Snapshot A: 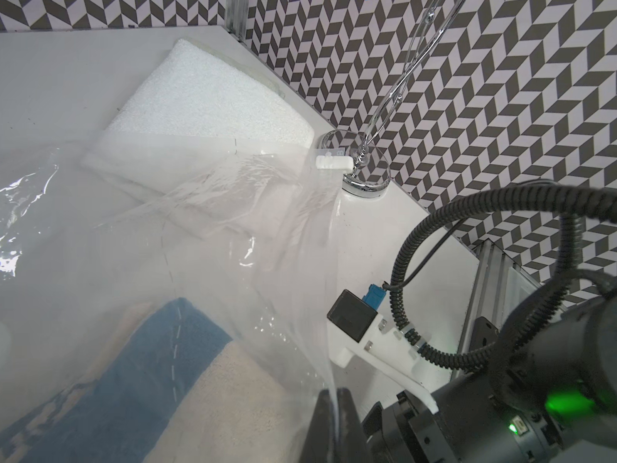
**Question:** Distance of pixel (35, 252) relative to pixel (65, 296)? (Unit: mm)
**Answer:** 47 millimetres

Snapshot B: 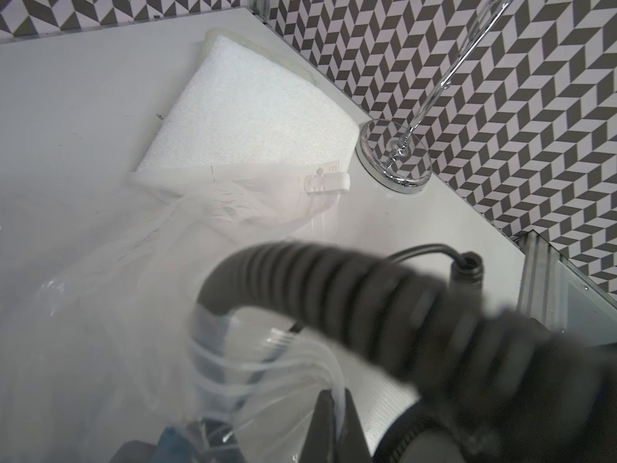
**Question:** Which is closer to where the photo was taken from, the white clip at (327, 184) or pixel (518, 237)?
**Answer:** The white clip at (327, 184)

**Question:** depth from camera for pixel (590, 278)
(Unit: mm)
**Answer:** 474 millimetres

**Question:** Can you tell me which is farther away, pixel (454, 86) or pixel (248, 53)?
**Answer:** Pixel (454, 86)

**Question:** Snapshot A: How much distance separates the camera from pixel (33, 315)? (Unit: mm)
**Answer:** 205 millimetres

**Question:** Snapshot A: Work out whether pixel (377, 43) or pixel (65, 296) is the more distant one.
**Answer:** Pixel (377, 43)

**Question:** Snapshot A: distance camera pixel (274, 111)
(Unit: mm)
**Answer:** 358 millimetres

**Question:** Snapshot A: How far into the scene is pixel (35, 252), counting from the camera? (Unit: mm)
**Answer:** 226 millimetres

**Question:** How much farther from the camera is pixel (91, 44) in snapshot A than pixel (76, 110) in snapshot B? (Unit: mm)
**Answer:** 101 millimetres

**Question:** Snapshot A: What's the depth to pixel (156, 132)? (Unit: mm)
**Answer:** 308 millimetres

